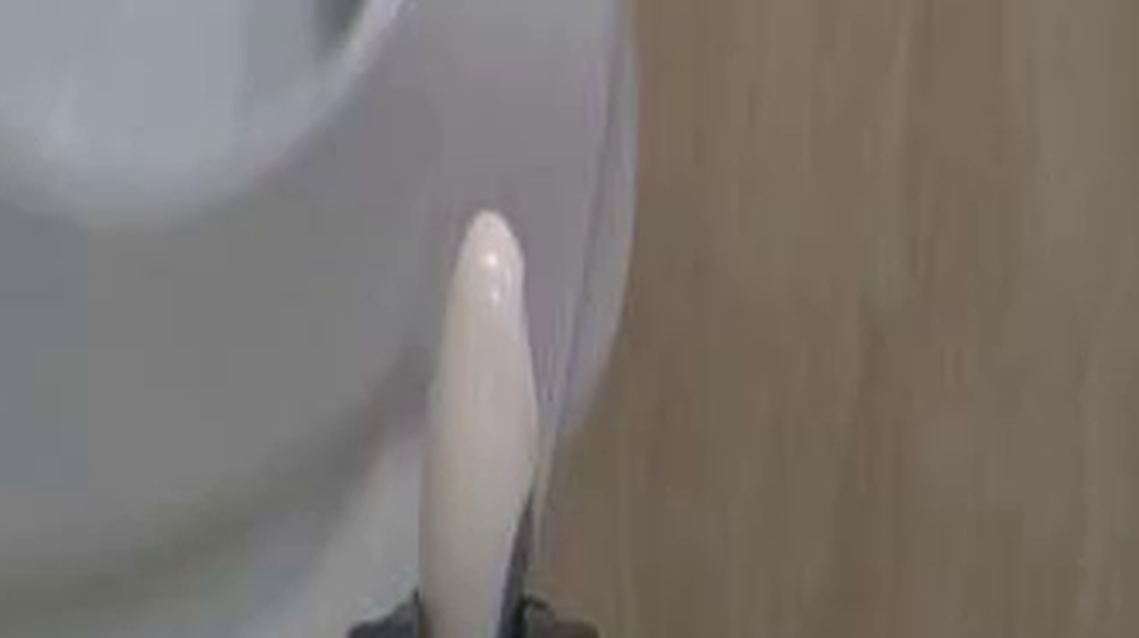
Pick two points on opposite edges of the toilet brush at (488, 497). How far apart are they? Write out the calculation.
True span ≈ 1.9 cm
Opposite edges: (424, 493), (534, 500)
Span in the image = sqrt((534 - 424)^2 + (500 - 493)^2) = 110 px
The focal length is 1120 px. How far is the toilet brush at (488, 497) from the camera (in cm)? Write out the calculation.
Distance = focal length * true span / span in the image = 1120 * 1.9 / 110 = 19.3 cm
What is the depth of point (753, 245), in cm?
68.0
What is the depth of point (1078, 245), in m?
0.562
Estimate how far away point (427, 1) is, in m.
0.304
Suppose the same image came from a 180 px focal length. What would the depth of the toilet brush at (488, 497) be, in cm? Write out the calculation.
Distance = focal length * true span / span in the image = 180 * 1.9 / 110 = 3.1 cm
